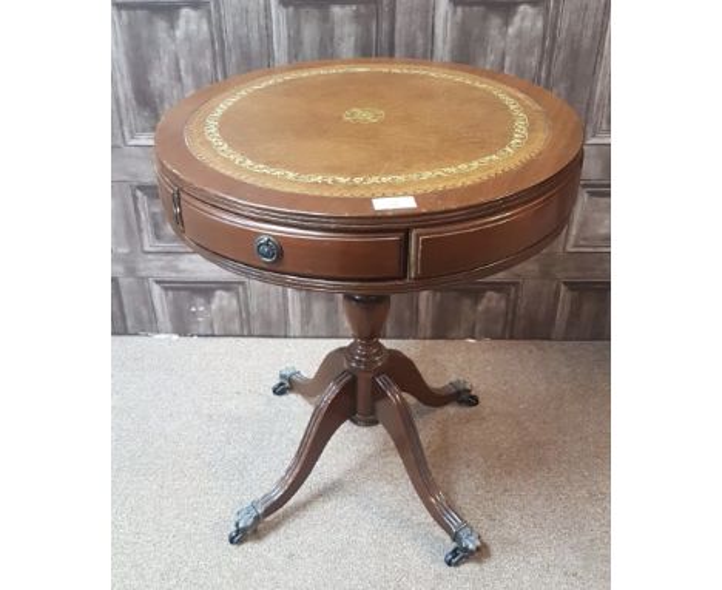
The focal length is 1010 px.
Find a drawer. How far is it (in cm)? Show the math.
Location: (289, 244)
Opposite edges: (172, 220), (403, 269)
Apparent size = sqrt((403 - 172)**2 + (269 - 220)**2) = 236 px
True size ~ 29.2 cm
Distance = focal length * true size / apparent size = 1010 * 29.2 / 236 = 125.0 cm
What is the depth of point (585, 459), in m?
1.808
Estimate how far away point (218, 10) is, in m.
1.794
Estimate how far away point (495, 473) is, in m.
1.777
